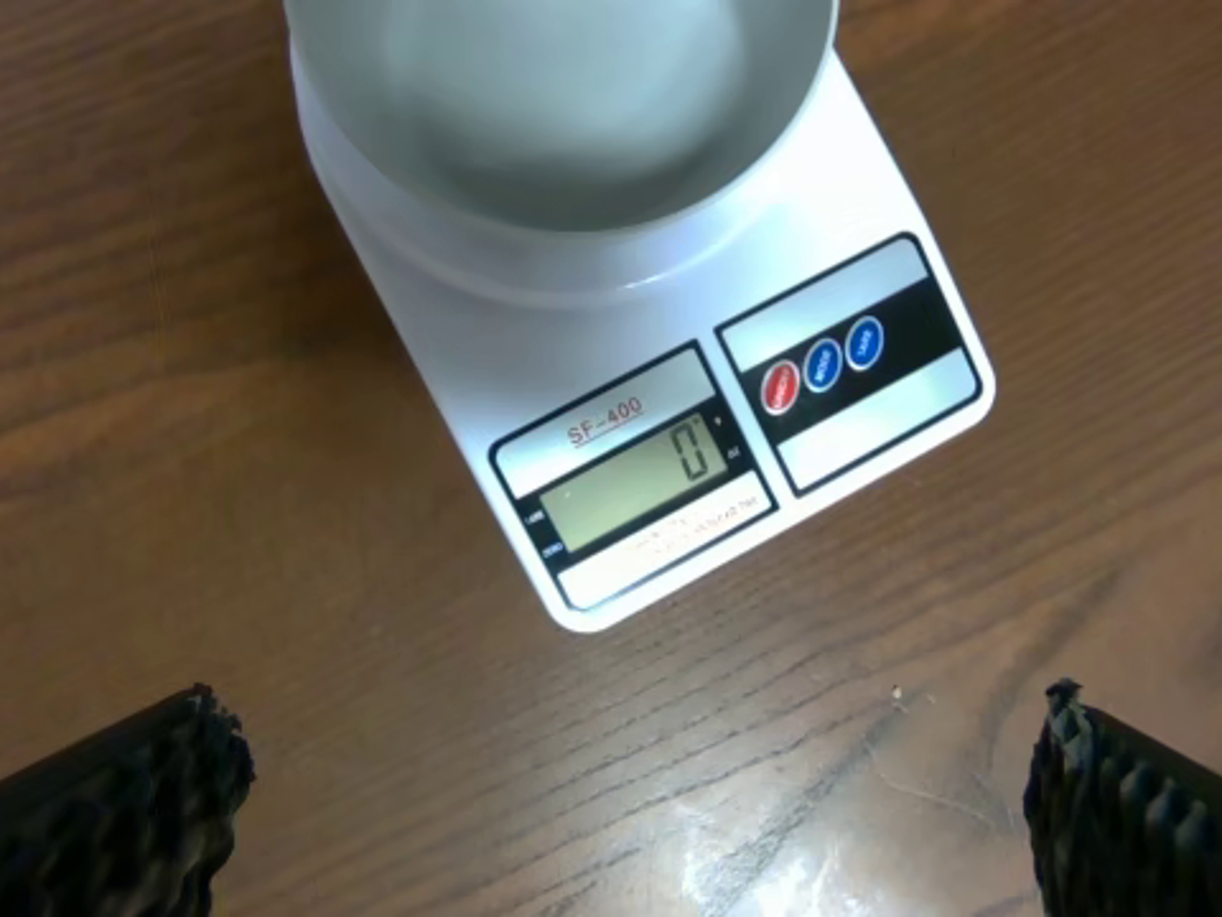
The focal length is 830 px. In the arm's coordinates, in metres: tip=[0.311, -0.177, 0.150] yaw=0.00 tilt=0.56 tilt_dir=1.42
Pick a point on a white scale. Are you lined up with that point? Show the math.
White scale: at (696, 370)
Spot straight below the gripper: (591, 623)
Offset right in the picture ~ 0.029 m
Offset up in the picture ~ 0.072 m
Picture right, in the arm's axes = (cos(yaw), sin(yaw)) = (cos(0.00), sin(0.00)) = (1.000, 0.000)
Picture up, in the arm's axes = (-sin(yaw), cos(yaw)) = (0.000, 1.000)
Move = offset right * picture right + offset up * picture up = 0.029 * (1.000, 0.000) + 0.072 * (0.000, 1.000) = (0.029, 0.072) m
Goal = tip + move = (0.311, -0.177) + (0.029, 0.072) = (0.340, -0.105) m
Length of the move = sqrt(0.029**2 + 0.072**2) = 0.078 m
Lined up (within 0.02 m)? 0.078 >= 0.02, so no
